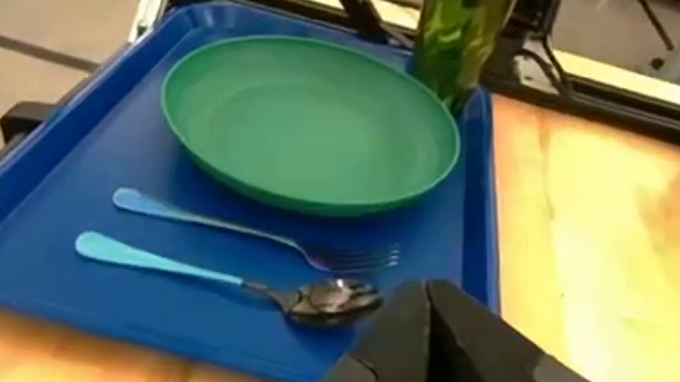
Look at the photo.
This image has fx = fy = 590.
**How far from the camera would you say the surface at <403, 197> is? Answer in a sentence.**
It's 418 mm away.

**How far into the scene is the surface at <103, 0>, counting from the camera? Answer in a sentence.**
It's about 2622 mm away.

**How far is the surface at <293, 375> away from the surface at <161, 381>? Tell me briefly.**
About 73 mm.

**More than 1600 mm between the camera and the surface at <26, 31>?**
yes

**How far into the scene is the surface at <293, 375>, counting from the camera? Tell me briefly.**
315 mm or so.

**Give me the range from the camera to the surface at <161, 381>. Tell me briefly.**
Around 320 mm.

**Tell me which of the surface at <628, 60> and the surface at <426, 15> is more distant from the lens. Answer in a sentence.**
The surface at <628, 60> is the farther one.

